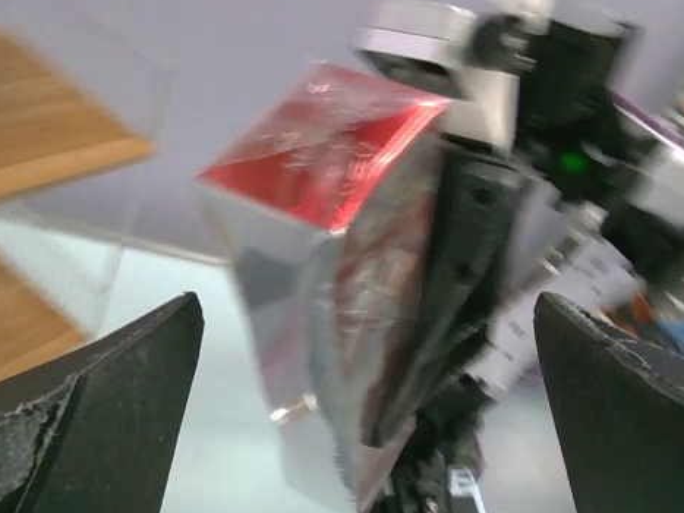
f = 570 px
| the dark red carton near 325,161 to pixel 142,507 straight line (cm) | 9 |
| farther object (pixel 0,239 | the dark red carton near 325,161) | pixel 0,239 |
| farther one between pixel 142,507 and pixel 667,267 | pixel 667,267 |
| range to pixel 276,263 (cm) | 15 |
| camera range to pixel 35,191 (cm) | 38 |
